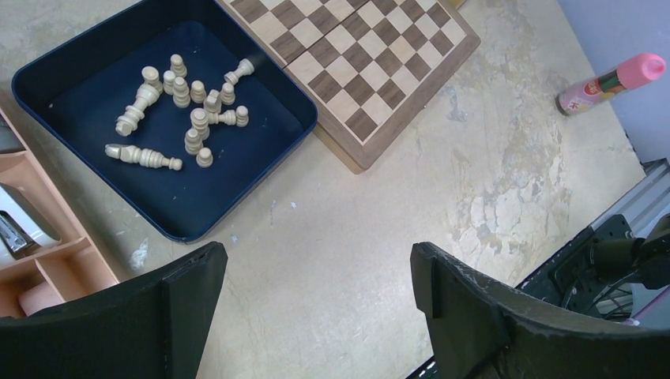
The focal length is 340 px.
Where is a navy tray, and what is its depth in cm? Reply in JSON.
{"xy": [75, 87], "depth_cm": 31.3}
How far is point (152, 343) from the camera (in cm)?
8.8
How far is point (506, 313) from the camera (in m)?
0.074
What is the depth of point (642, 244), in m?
0.448
